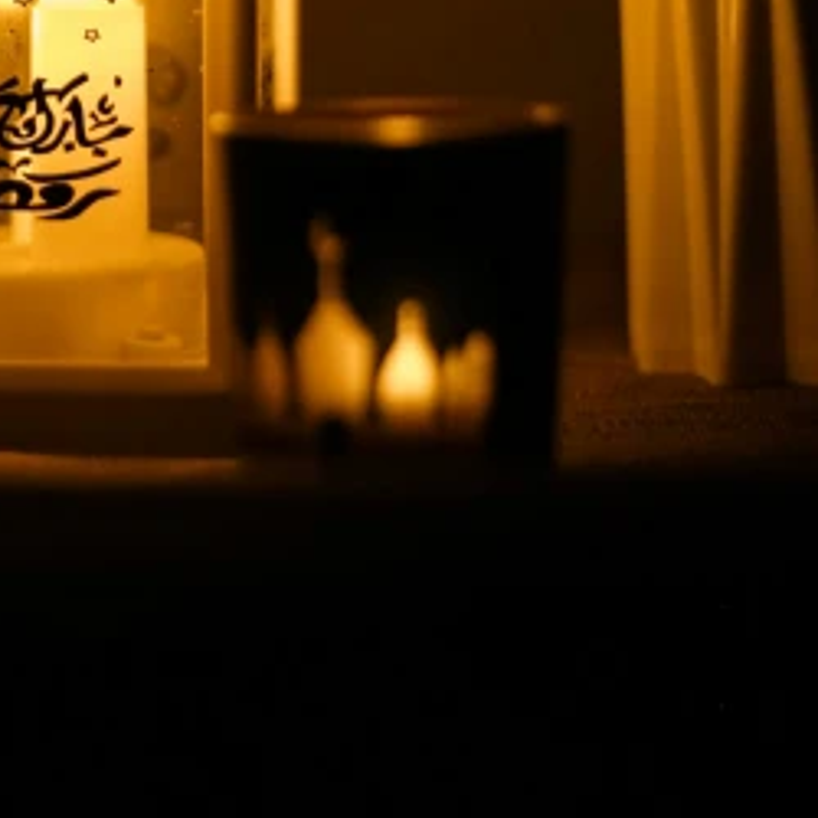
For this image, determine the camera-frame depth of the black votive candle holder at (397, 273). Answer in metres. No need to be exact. roughly 0.83 metres
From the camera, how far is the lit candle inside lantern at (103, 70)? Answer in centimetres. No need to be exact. roughly 92 centimetres
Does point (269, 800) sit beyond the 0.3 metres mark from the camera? yes
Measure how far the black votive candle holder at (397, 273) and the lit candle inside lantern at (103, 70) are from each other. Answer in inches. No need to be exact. roughly 5 inches
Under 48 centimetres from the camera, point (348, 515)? no
